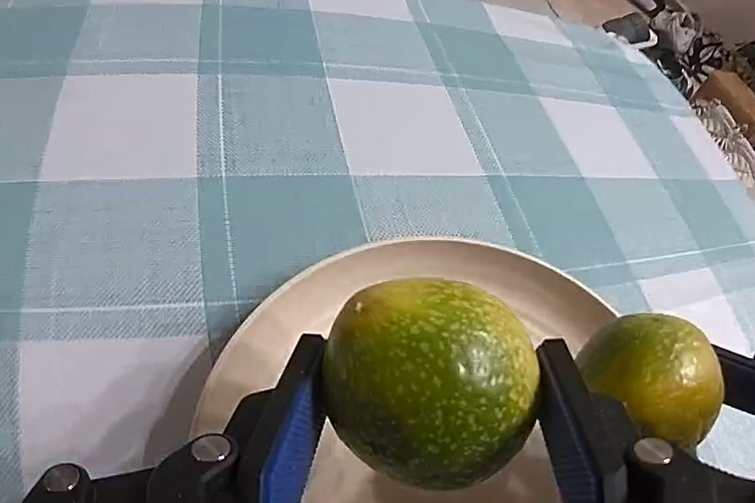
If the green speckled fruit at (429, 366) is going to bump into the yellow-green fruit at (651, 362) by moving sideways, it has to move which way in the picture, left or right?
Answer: Right.
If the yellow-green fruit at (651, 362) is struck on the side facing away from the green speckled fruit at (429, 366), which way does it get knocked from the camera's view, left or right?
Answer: Left.
